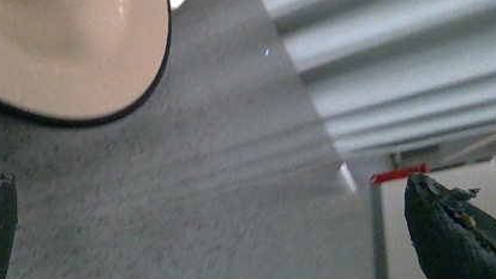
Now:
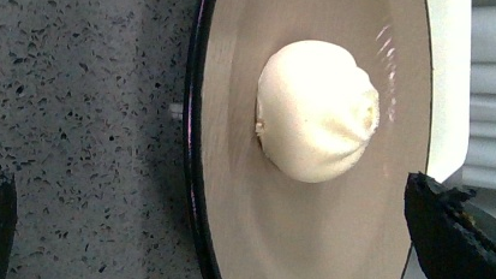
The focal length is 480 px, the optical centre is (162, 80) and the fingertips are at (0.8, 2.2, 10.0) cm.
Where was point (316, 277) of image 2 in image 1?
[84, 55]
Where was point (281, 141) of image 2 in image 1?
out of view
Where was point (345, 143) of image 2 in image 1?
out of view
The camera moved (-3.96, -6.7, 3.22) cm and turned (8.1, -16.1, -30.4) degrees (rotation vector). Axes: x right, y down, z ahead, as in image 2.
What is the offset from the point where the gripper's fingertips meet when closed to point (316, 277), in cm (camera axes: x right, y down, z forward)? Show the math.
In image 1: (84, 55)
Lens distortion: small
Corrected for the turn = (84, 55) rotated by (-8.1, 16.1, 30.4) degrees = (219, 119)
Parallax in y = 119 - 277 = -158 px
Pixels from centre = 119 - 80 = 39 px
Depth = (focal length × move down - pixels from centre × move ahead) / parallax = (480 × (-6.7) - 39 × 3.22) / (-158) = (-3216 - 125.58) / (-158) = -3341.58 / (-158) = 21.1 cm
Right of the camera = (x - centre x) × depth / focal length = (316 - 162) × 21.1 / 480 = 6.8 cm
Down from the camera = (y - centre y) × depth / focal length = (277 - 80) × 21.1 / 480 = 8.7 cm
From the fingertips = (right, down, depth) - fingertips = (6.8, 8.7, 21.1) - (0.8, 2.2, 10.0) = (6.0, 6.5, 11.1) cm
Would closing now pinch that exact spot? no
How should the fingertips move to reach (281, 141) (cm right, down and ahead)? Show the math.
In image 1: out of view, so can't triangulate
Depth by eye ≈ 18.3 cm
Right of the camera = (x - centre x) × depth / focal length = (281 - 162) × 18.3 / 480 = 4.5 cm
Down from the camera = (y - centre y) × depth / focal length = (141 - 80) × 18.3 / 480 = 2.3 cm
From the fingertips = (right, down, depth) - fingertips = (4.5, 2.3, 18.3) - (0.8, 2.2, 10.0) = (3.7, 0.1, 8.3) cm
Would closing now pinch that exact spot? no
